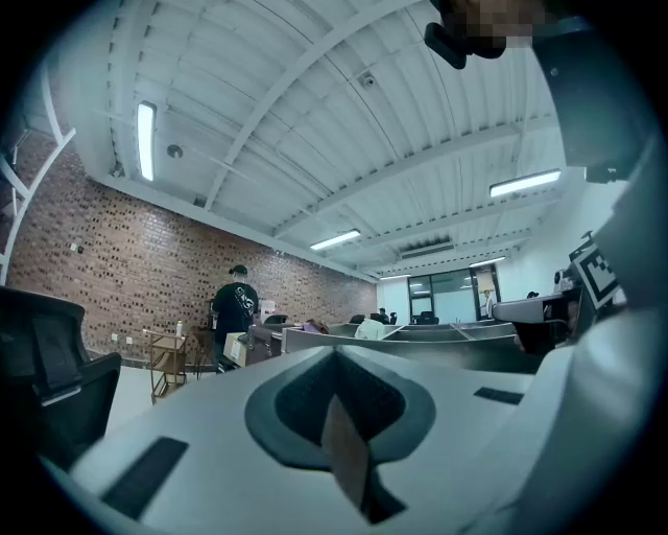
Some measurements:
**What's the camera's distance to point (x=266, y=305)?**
about 3083 mm

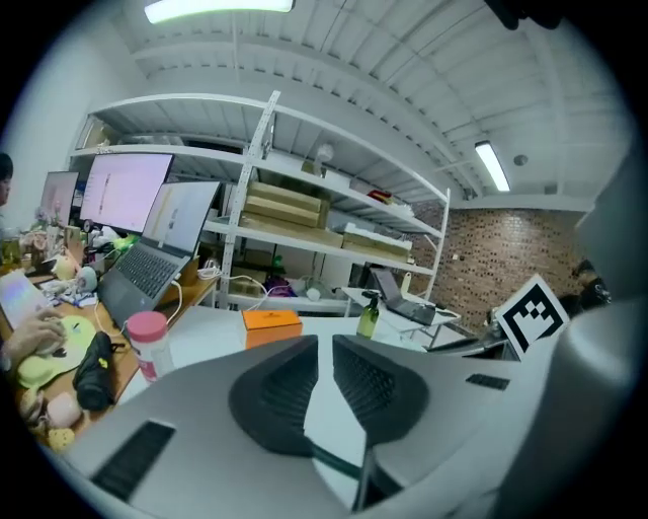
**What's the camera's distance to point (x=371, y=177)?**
about 1664 mm

